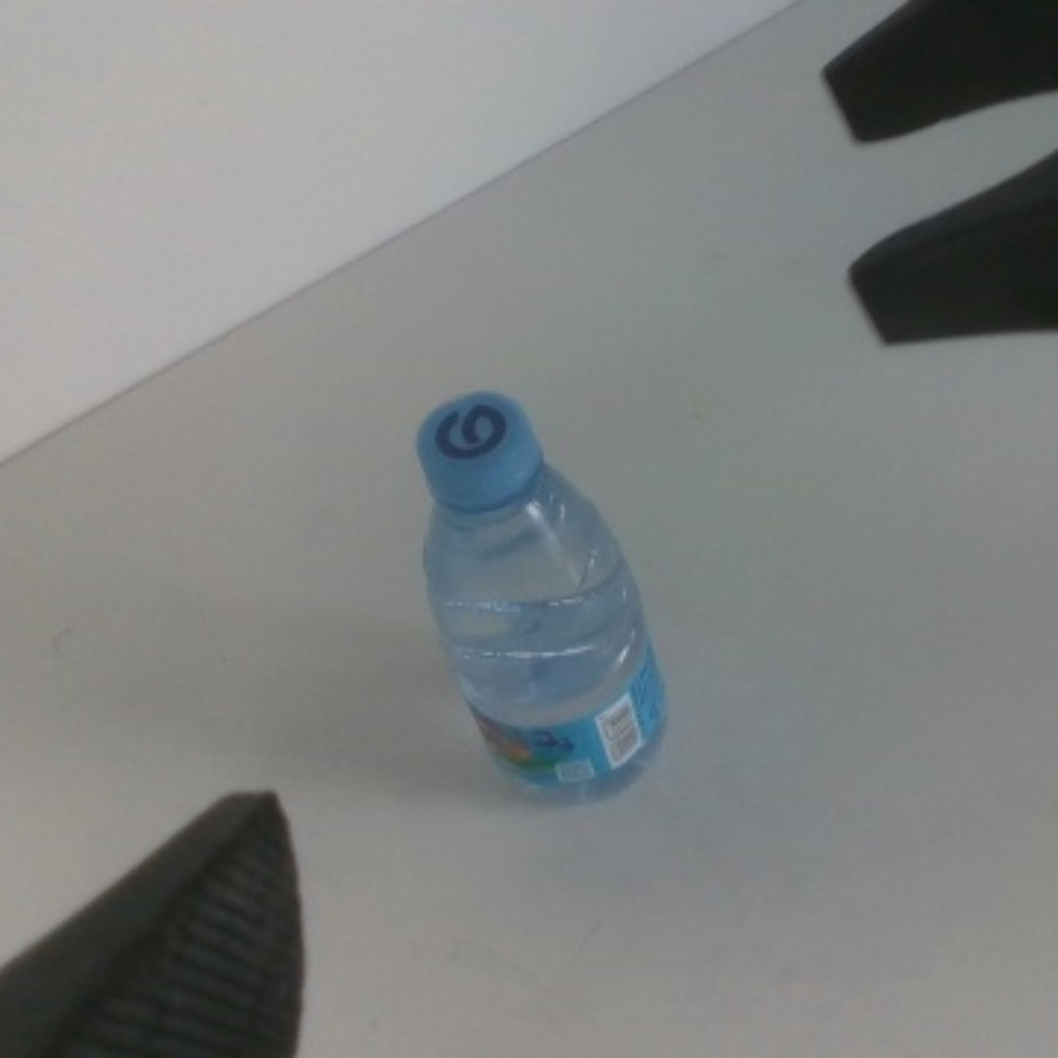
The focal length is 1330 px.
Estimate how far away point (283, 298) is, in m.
0.672
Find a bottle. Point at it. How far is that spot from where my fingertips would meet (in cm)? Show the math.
Where the fingertips would meet: pixel (716, 875), depth: about 11.9 cm
Bottle: pixel (533, 601), depth: about 37.5 cm
Ahead = object depth - fingertip depth = 37.5 - 11.9 = 25.6 cm
Right of the fingertips: about -4.3 cm
Down from the fingertips: about -1.1 cm
Distance = sqrt(ahead^2 + right^2 + down^2) = sqrt(25.6^2 + (-4.3)^2 + (-1.1)^2) = 26.0 cm
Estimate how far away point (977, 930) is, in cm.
41.1
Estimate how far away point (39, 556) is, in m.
0.580
